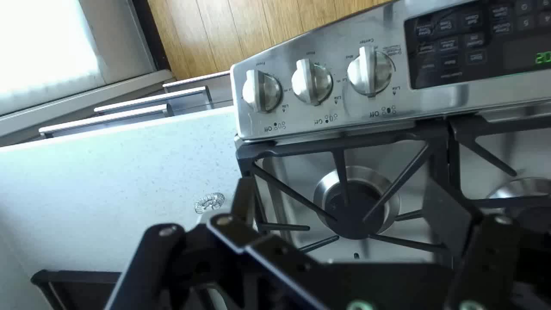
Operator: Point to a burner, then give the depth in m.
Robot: [360, 203], 0.435 m
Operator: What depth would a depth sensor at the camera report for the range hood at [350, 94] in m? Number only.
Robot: range hood not found
